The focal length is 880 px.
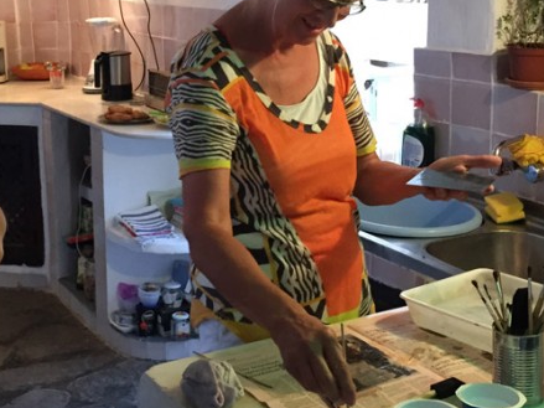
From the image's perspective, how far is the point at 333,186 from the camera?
1567mm

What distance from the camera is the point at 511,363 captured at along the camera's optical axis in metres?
1.23

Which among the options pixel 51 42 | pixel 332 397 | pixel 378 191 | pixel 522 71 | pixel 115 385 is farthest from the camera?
pixel 51 42

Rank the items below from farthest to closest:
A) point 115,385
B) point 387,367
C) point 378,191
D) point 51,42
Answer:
point 51,42, point 115,385, point 378,191, point 387,367

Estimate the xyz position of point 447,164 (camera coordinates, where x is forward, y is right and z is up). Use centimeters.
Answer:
(168, 33, 8)

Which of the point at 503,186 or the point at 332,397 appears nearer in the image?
the point at 332,397

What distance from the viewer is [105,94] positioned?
3908 millimetres

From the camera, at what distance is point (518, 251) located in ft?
7.27

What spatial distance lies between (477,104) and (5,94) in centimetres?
250

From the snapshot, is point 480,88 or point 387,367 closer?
point 387,367

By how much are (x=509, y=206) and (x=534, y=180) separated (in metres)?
0.20

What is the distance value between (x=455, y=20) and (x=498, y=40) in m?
0.14

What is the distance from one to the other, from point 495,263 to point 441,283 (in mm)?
727

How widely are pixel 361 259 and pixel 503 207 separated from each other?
76 cm

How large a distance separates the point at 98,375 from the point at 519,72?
1901 mm

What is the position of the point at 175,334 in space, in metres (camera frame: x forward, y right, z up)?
(3.43, -0.37, -0.50)

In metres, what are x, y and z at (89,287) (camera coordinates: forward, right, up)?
(3.79, -0.79, -0.36)

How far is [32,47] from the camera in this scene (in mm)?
4752

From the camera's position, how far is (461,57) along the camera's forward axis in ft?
8.00

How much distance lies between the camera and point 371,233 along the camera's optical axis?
2.18 meters

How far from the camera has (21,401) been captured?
310 cm

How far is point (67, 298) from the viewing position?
3.93 m

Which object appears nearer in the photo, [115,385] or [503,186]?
[503,186]
